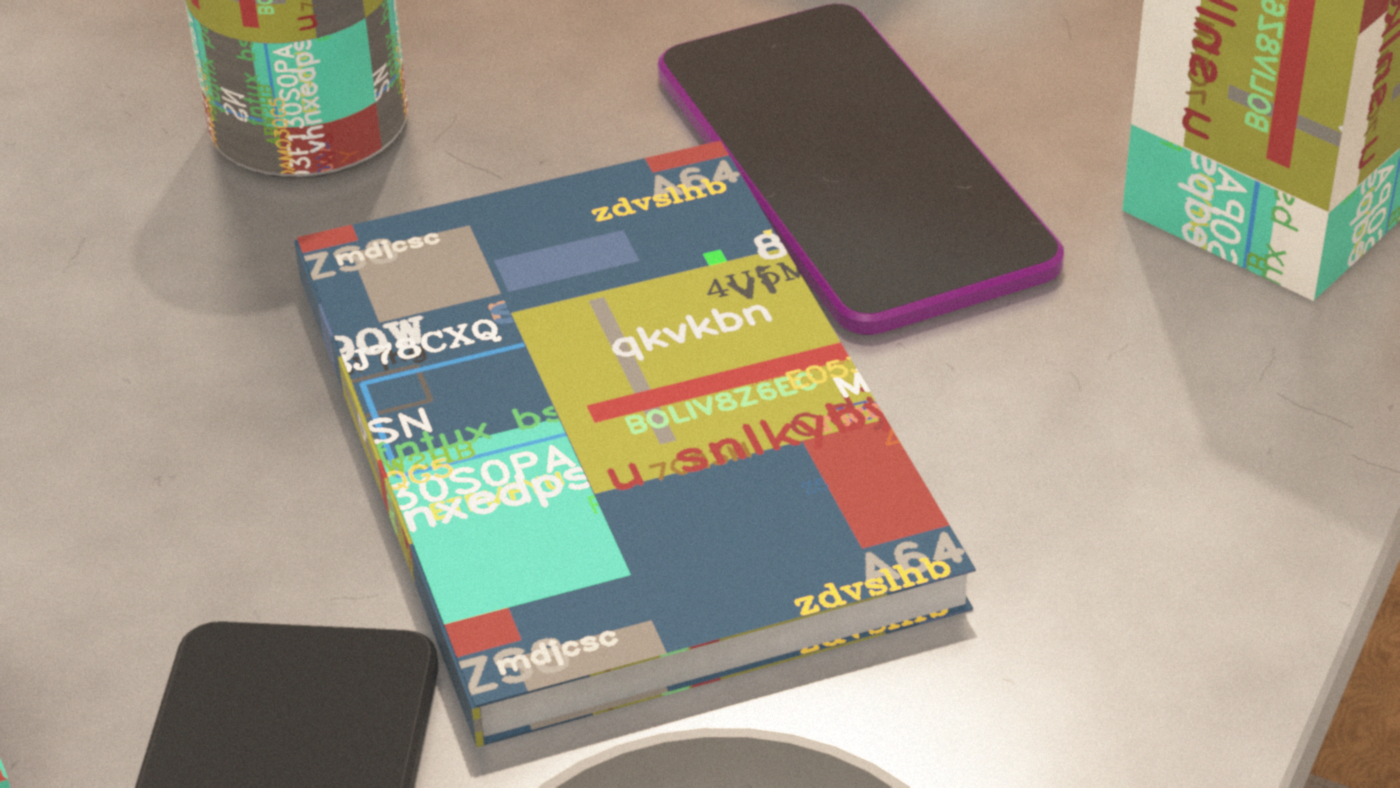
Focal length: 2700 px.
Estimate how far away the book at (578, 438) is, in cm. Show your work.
Real size ≈ 14.1 cm
Endpoints: (381, 493), (853, 363)
Size in pixels = sqrt((853 - 381)^2 + (493 - 363)^2) = 490 px
Distance = focal length * real size / size in pixels = 2700 * 14.1 / 490 = 77.7 cm
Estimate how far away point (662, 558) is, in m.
0.722
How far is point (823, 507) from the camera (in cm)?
73.5
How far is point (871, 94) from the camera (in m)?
0.889
